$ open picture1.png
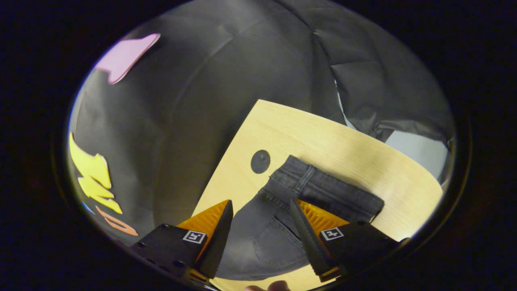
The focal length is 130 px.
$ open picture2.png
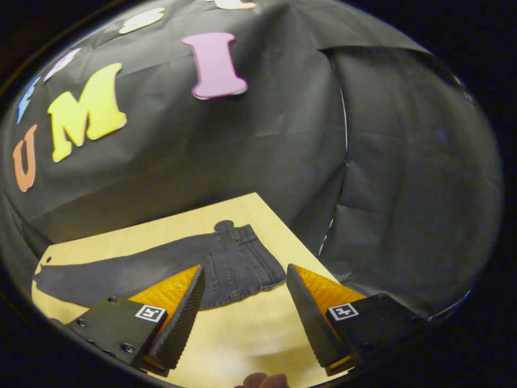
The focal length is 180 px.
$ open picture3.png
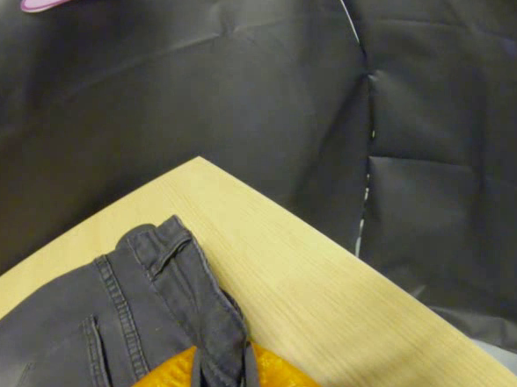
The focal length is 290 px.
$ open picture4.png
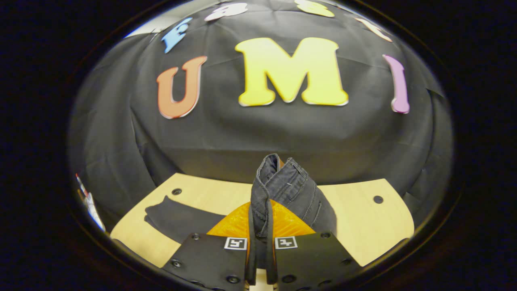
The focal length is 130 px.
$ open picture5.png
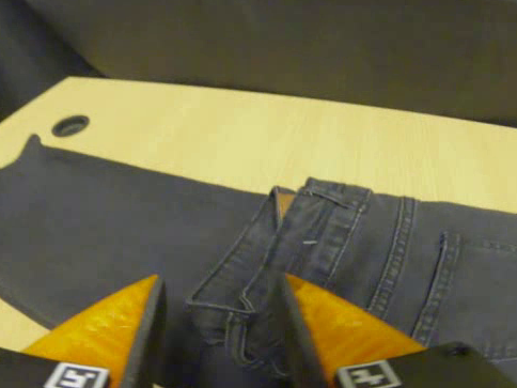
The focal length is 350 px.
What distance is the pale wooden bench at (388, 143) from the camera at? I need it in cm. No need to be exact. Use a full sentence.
The pale wooden bench at (388, 143) appears at a camera distance of 37 cm.
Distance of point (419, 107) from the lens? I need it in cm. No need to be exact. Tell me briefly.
The depth of point (419, 107) is 40 cm.
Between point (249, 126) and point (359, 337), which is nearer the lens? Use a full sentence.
When point (359, 337) and point (249, 126) are compared by distance to the camera, the closer is point (359, 337).
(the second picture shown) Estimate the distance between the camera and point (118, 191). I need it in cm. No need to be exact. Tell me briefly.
Measured from the camera, point (118, 191) is 42 cm away.
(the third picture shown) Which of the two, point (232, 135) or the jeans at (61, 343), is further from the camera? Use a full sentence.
Between point (232, 135) and the jeans at (61, 343), the greater distance from the camera belongs to point (232, 135).
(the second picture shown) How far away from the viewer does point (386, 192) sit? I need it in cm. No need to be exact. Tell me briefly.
The z-distance from the camera to point (386, 192) is 54 cm.
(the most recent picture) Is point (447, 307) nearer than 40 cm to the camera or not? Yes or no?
yes
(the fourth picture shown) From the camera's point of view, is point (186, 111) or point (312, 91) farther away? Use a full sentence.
Depth comparison of point (312, 91) and point (186, 111): the farther is point (186, 111).
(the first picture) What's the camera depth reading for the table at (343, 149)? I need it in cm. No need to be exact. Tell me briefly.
The table at (343, 149) is at a depth of 17 cm.
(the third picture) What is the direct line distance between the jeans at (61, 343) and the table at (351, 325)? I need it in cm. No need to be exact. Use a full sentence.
The straight-line distance between the jeans at (61, 343) and the table at (351, 325) is 20 cm.
